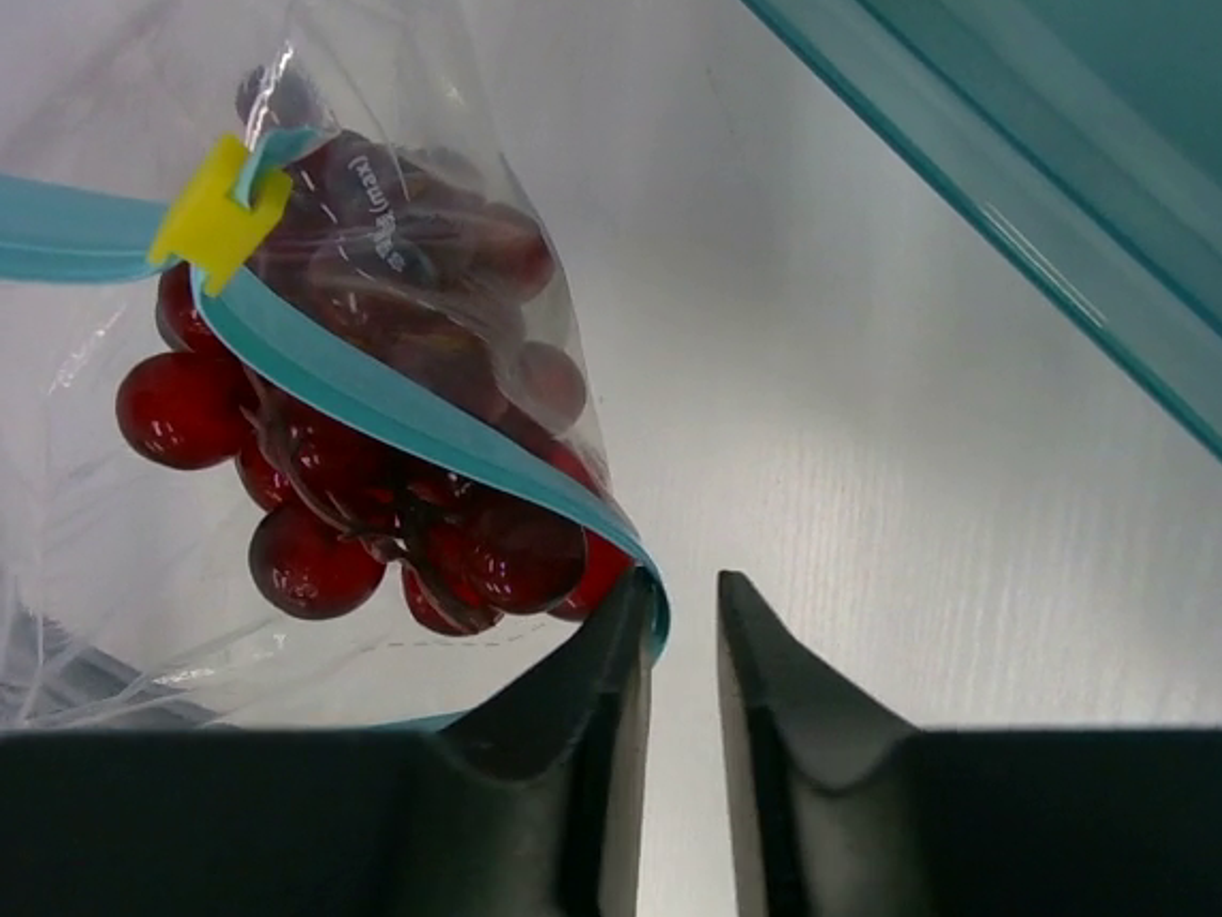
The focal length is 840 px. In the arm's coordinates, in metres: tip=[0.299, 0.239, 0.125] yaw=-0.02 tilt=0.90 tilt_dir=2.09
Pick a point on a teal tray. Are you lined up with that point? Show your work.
Teal tray: pixel (1146, 125)
Spot straight below the gripper: (896, 503)
Offset right in the image ≈ 0.060 m
Offset up in the image ≈ 0.095 m
Image right, in the arm's axes = (cos(yaw), sin(yaw)) = (cos(-0.02), sin(-0.02)) = (1.000, -0.020)
Image up, in the arm's axes = (-sin(yaw), cos(yaw)) = (0.020, 1.000)
Move = offset right × image right + offset up × image up = 0.060 × (1.000, -0.020) + 0.095 × (0.020, 1.000) = (0.062, 0.094) m
Target = tip + move = (0.299, 0.239) + (0.062, 0.094) = (0.361, 0.333) m
Length of the move = √(0.062² + 0.094²) = 0.113 m
Lined up (within 0.02 m)? 0.113 ≥ 0.02, so no
